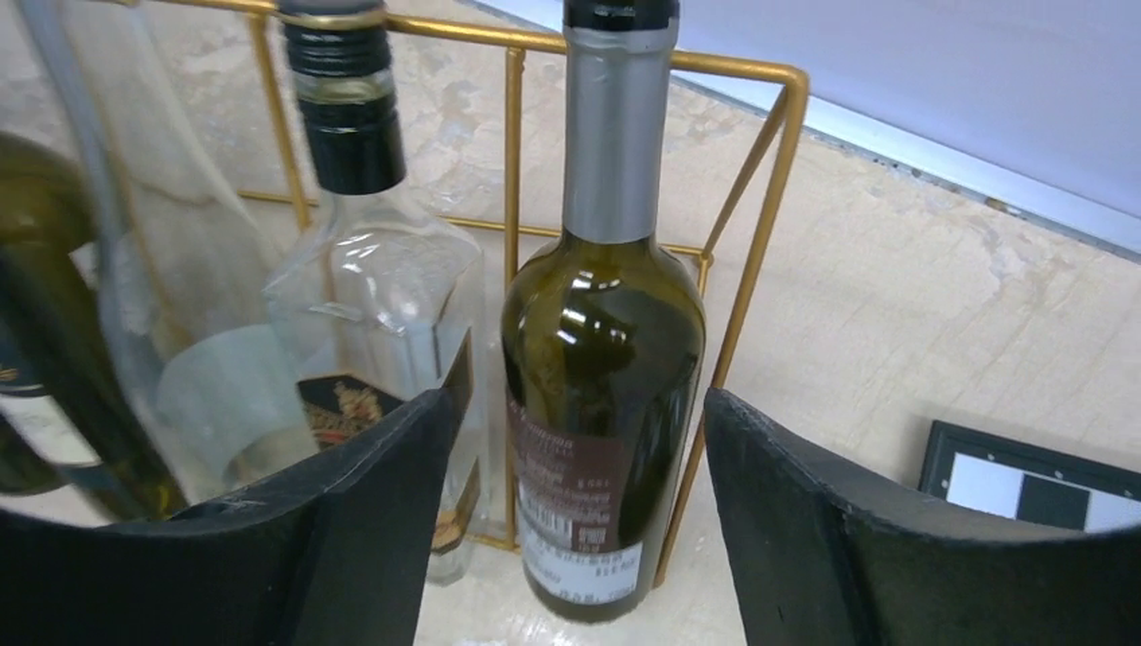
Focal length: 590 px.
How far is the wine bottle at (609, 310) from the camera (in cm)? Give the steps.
Physical size ~ 6.8 cm
Endpoints: (503, 310), (704, 310)
Apparent size = 704 - 503 = 201 px
Distance = focal length * physical size / apparent size = 590 * 6.8 / 201 = 20.0 cm
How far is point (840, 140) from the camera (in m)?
0.378
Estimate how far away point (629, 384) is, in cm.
18.9
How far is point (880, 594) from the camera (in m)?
0.063
